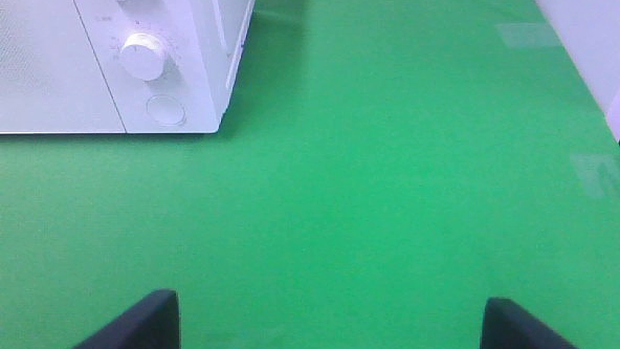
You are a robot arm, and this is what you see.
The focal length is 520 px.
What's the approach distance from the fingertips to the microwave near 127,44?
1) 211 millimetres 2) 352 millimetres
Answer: 2
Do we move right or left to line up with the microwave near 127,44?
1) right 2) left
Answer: 2
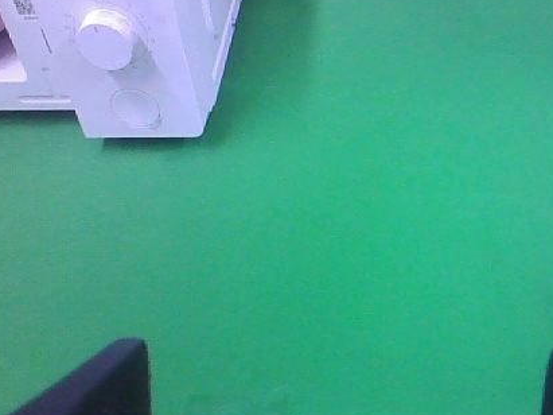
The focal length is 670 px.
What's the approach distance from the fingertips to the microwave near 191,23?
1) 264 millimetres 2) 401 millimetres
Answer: 2
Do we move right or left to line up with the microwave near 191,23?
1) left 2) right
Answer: 1
